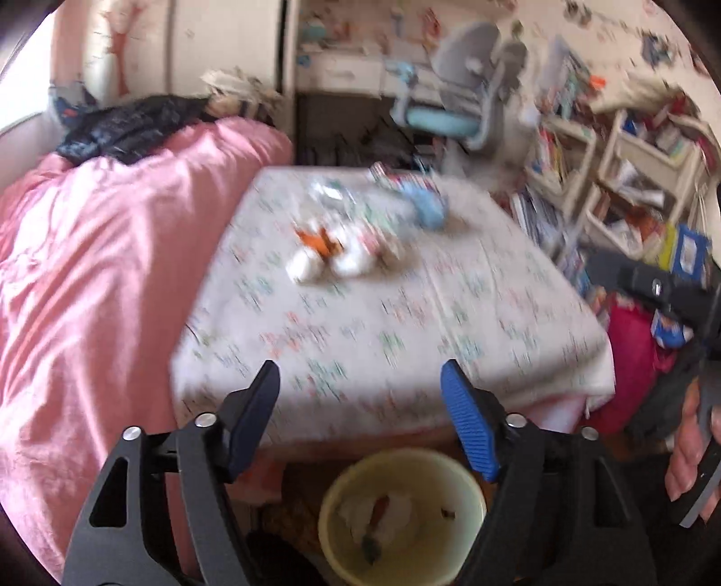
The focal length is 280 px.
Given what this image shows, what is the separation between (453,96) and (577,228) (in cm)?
64.0

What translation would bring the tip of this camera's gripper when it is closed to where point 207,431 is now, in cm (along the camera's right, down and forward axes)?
(-4.3, 0.5, -6.7)

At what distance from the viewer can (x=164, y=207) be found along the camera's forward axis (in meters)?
0.296

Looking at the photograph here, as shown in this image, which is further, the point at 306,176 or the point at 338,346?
the point at 306,176

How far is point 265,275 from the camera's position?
0.292 m

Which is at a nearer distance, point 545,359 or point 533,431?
point 533,431

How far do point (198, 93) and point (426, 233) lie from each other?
134.2 centimetres

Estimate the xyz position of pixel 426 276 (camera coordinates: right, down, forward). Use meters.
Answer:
(0.079, -0.020, 0.322)

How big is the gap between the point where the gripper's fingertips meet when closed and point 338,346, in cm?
10.5

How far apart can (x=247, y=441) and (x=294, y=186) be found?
1.583ft

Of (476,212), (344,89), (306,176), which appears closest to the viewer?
(476,212)

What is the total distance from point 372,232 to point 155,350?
0.260 m

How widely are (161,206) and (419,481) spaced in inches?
22.69

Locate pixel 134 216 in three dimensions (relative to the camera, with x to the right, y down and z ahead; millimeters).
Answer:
(-291, -100, 262)

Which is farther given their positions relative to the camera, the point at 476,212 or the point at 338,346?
the point at 476,212

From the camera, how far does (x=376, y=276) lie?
0.312m

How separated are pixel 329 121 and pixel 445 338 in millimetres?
1813

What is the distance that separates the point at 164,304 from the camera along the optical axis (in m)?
0.223

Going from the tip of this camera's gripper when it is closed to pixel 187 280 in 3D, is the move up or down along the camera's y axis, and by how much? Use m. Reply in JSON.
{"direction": "up", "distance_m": 0.048}

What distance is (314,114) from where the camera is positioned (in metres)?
1.548

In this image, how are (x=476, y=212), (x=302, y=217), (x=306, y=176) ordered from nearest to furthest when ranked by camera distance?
(x=302, y=217), (x=476, y=212), (x=306, y=176)

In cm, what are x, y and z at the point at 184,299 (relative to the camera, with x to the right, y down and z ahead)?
(-17.9, 0.7, 24.6)

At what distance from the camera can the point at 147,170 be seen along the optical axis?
400mm

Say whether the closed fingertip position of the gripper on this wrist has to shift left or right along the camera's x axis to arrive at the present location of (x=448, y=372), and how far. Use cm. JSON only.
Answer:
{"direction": "right", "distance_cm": 3.6}

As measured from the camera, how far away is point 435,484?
0.354m

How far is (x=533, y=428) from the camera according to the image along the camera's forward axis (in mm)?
64

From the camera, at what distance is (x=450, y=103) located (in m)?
0.782
